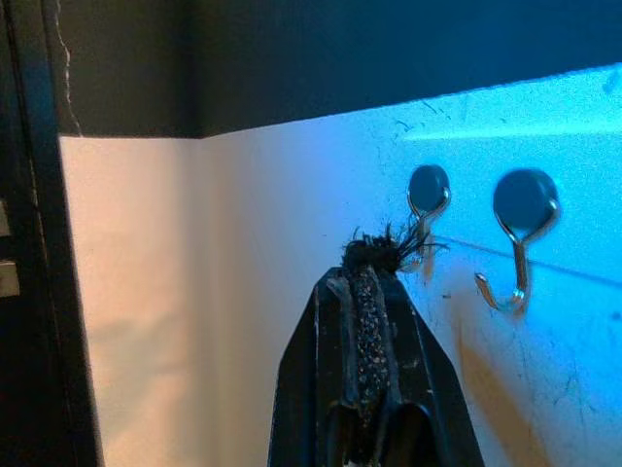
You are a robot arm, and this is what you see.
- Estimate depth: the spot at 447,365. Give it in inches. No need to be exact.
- 3 in
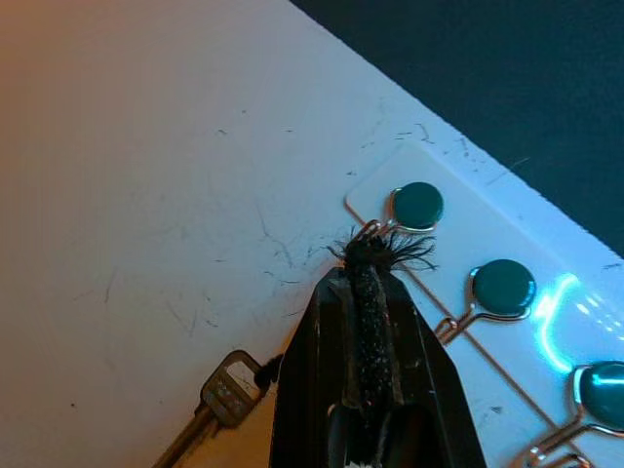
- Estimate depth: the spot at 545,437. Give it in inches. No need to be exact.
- 5 in
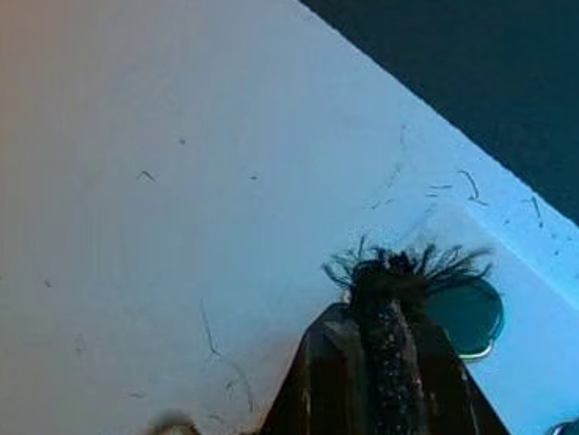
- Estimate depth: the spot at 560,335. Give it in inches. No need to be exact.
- 5 in
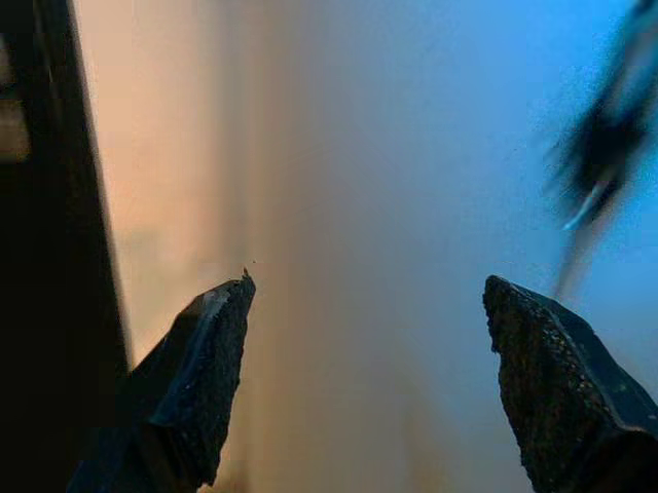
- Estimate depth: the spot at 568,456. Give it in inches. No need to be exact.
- 3 in
